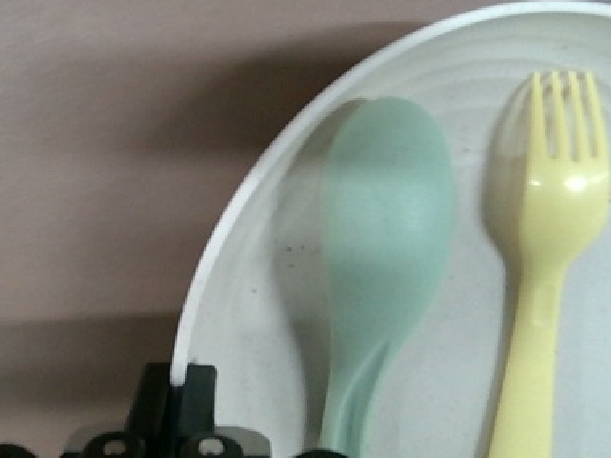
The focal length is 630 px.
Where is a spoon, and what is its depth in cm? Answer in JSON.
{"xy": [389, 182], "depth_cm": 15.3}
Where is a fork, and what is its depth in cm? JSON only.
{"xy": [568, 190], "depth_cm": 16.8}
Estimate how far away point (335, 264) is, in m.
0.16
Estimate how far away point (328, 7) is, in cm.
18.0
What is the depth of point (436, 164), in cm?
15.8
